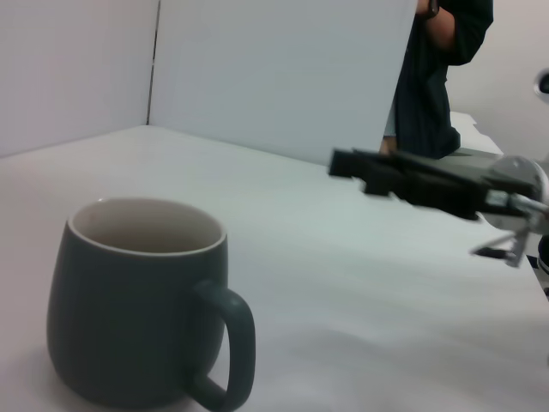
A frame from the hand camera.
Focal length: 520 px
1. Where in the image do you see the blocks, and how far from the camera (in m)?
not in frame
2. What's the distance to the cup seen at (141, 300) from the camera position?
~0.241 m
